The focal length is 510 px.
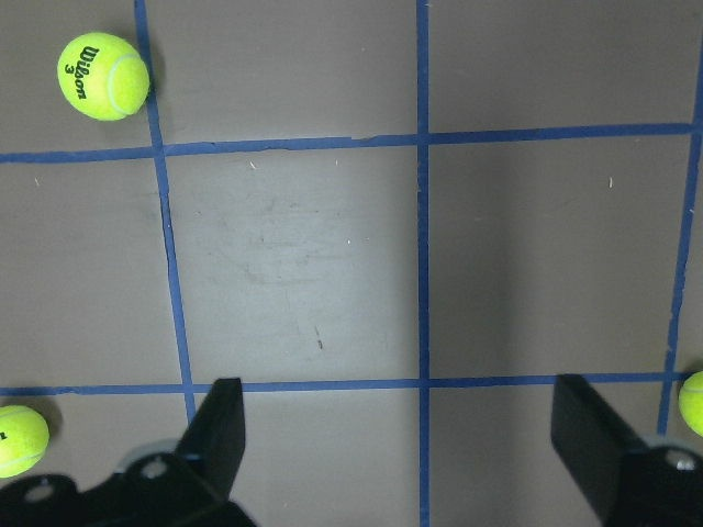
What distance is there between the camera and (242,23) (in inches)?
17.05

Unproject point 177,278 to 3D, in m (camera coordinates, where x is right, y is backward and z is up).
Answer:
(-0.175, -0.491, -0.016)

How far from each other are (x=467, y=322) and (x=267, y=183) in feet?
0.751

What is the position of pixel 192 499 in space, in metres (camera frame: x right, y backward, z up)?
(-0.029, -0.088, -0.041)

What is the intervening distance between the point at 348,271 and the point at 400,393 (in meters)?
0.136

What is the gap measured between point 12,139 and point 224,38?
216 mm

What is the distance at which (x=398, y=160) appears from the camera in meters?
0.458

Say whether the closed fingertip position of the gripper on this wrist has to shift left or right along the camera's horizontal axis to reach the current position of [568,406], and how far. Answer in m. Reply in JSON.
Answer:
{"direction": "right", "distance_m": 0.042}

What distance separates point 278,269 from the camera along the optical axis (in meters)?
0.486

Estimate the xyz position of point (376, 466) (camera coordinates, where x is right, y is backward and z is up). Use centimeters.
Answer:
(1.6, -53.7, -21.4)

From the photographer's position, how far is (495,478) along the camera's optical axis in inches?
21.13

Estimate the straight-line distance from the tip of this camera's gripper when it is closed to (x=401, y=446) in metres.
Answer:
0.402

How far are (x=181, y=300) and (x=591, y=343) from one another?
39.8 cm

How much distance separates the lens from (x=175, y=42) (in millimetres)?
438

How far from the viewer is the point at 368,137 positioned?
45.4 centimetres

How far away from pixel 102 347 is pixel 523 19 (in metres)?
0.493

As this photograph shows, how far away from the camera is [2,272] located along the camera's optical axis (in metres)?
0.494

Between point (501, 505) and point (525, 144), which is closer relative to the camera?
point (525, 144)

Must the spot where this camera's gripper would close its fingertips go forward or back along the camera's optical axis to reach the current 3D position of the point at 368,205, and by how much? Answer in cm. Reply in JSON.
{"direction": "forward", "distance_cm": 31.0}

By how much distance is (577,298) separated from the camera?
1.593ft

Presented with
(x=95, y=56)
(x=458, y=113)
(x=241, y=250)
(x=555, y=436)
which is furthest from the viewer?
(x=241, y=250)

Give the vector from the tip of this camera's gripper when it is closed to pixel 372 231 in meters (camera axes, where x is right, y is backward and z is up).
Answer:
(0.000, -0.315, 0.067)

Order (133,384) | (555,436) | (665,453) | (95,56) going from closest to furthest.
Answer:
(665,453)
(555,436)
(95,56)
(133,384)

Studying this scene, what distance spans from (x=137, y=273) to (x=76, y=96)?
16.9 centimetres

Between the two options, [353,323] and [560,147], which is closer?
[560,147]

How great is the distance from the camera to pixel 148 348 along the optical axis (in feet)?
1.674

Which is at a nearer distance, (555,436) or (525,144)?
(555,436)
